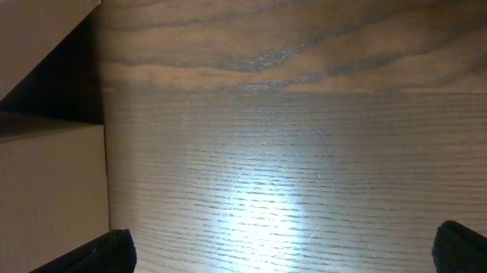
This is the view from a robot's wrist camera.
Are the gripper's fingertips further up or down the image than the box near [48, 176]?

Down

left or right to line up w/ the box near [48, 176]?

Left

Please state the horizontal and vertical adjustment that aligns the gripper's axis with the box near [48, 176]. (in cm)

Left 16.0 cm; down 3.3 cm

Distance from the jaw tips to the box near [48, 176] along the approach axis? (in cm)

About 10.3 cm

